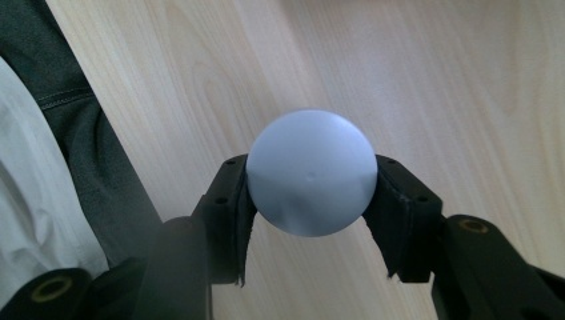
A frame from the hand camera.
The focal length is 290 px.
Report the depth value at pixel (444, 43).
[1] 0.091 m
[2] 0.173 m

[2]

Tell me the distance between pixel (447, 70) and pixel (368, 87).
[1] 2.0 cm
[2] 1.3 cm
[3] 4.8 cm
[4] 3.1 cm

[3]

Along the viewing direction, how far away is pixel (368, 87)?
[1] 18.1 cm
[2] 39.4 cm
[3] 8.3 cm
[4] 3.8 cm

[1]

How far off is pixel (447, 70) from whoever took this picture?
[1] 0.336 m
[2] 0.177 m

[2]

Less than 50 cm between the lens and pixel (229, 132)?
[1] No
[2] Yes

[2]

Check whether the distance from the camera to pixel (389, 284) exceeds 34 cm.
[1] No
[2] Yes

[1]

